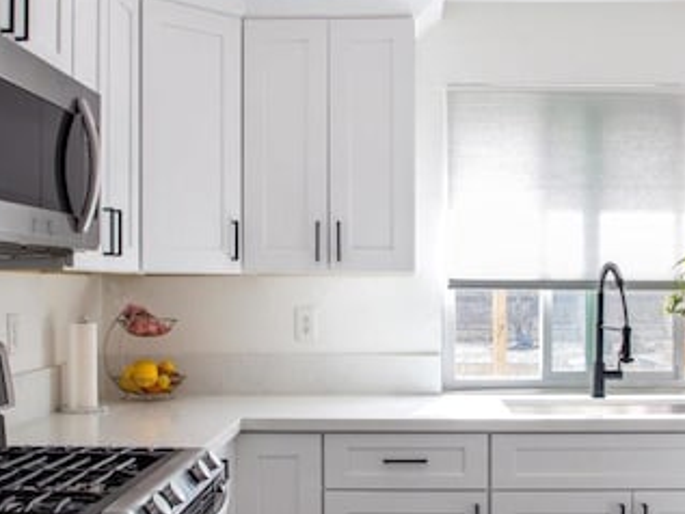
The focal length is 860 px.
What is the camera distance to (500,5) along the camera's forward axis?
3276 millimetres

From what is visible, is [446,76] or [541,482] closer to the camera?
[541,482]

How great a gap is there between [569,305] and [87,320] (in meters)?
1.80

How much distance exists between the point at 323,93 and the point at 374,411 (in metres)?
1.07

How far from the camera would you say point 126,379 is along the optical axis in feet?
9.74

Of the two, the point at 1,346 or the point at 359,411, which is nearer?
the point at 1,346

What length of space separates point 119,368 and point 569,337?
170 cm

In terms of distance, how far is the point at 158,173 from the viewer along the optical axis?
8.82ft

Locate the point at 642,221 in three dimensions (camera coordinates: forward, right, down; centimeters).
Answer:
(321, 114, -13)

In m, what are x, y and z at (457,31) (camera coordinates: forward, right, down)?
(3.28, 0.44, -0.85)

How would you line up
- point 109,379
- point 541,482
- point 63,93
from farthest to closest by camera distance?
point 109,379
point 541,482
point 63,93

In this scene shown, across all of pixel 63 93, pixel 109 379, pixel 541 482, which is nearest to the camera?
pixel 63 93

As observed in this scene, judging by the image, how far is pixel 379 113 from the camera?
9.50 feet

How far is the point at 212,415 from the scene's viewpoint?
8.64ft

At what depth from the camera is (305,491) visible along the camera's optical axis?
2603 millimetres

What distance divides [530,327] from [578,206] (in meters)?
0.50

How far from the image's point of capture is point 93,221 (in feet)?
6.85

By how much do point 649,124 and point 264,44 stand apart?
4.82 ft

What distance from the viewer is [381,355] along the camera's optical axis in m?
3.19

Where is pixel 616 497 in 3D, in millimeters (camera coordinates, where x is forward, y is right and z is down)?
(2540, 840, 738)

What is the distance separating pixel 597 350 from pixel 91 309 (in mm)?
1860

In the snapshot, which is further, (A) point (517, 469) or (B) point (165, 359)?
(B) point (165, 359)

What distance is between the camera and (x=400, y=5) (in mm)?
2906
